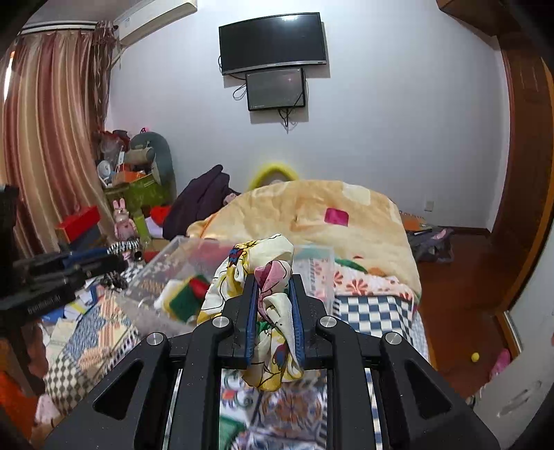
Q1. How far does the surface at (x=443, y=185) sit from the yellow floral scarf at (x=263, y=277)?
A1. Estimated: 188.9 centimetres.

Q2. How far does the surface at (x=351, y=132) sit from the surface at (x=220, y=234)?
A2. Estimated: 117.9 centimetres.

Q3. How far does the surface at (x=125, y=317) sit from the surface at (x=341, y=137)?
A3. Estimated: 153.0 centimetres.

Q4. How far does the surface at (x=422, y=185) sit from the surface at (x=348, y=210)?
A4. Estimated: 115.3 centimetres.

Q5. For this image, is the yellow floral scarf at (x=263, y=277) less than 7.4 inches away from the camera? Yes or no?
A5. yes

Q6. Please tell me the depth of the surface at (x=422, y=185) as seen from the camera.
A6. 135.7 centimetres or so.

